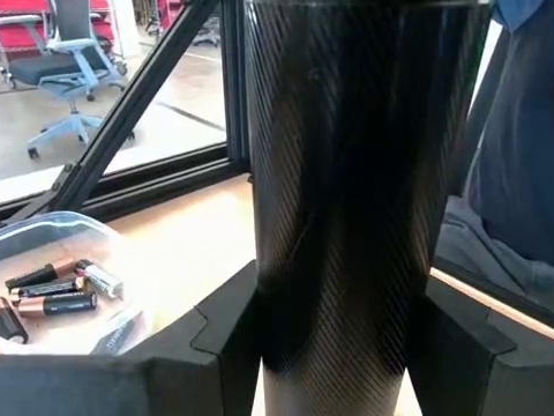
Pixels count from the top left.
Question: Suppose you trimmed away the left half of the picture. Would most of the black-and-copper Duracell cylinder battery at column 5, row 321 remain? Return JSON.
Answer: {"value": "no"}

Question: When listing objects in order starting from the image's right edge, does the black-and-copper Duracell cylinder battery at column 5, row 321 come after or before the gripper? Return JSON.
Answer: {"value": "after"}

